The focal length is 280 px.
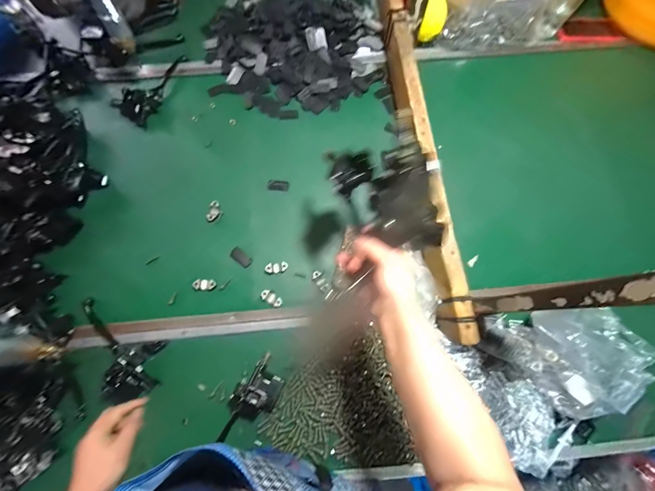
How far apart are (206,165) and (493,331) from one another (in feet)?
2.257

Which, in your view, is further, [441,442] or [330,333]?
[330,333]

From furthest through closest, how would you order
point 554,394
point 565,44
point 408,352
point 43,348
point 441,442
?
point 565,44 → point 554,394 → point 43,348 → point 408,352 → point 441,442

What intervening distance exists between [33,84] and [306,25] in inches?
27.52

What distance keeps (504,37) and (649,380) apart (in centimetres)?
81.9

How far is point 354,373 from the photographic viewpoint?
0.510 metres

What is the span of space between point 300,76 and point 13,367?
846mm

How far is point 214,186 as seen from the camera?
24.81 inches

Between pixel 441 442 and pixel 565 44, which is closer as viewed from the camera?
pixel 441 442

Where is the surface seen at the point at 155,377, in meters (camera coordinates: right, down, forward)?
(-0.332, 0.255, 0.535)

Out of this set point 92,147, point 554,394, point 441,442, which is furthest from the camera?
point 92,147

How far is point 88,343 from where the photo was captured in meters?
0.563

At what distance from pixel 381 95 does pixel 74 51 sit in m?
0.788

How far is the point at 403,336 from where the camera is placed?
0.325 metres

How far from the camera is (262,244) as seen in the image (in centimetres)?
60.0

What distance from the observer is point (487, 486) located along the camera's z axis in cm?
23.5

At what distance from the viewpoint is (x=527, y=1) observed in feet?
2.336

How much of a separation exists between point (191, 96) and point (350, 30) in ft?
1.466

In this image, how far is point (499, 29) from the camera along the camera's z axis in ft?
2.401

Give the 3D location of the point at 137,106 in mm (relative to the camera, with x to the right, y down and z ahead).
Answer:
(-453, -332, 662)

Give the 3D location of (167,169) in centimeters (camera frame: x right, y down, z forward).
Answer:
(-36.2, -17.3, 62.5)

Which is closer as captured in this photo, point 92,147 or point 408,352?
point 408,352

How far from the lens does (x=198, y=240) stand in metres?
0.599
